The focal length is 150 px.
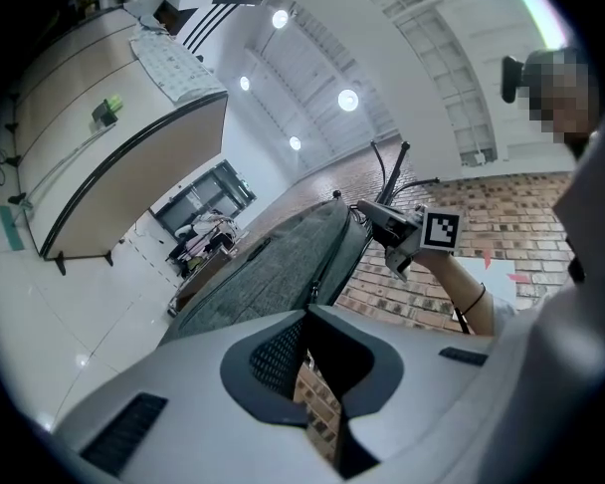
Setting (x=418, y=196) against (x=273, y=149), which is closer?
(x=418, y=196)

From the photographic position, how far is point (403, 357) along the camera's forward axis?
0.045 meters

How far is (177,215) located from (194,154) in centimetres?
360.3

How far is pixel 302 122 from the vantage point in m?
4.051

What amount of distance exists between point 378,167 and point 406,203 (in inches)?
46.85

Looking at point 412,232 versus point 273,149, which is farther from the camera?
point 273,149

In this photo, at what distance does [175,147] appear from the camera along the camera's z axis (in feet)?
2.735

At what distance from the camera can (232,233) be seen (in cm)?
347.6

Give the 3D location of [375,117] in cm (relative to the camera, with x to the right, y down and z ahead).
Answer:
(180.1, -307.8, 280.5)

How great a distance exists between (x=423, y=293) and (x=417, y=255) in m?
0.520

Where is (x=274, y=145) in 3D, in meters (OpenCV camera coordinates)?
(-1.045, -3.500, 4.844)

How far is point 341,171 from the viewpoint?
113.22 inches

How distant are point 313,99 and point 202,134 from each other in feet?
13.345

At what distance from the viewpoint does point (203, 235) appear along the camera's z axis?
9.593ft

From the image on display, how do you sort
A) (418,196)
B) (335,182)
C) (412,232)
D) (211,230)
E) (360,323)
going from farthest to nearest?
(211,230) > (335,182) > (418,196) > (412,232) > (360,323)

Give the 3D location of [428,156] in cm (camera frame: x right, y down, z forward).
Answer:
(99.3, -66.6, 86.9)

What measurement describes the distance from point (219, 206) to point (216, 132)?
368.7cm

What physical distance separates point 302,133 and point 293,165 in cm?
125.4

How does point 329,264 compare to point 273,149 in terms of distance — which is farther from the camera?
point 273,149

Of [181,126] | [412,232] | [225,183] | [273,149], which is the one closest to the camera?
[412,232]

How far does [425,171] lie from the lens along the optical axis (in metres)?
0.973

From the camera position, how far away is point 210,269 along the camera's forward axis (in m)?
1.539

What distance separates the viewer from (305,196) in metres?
3.064
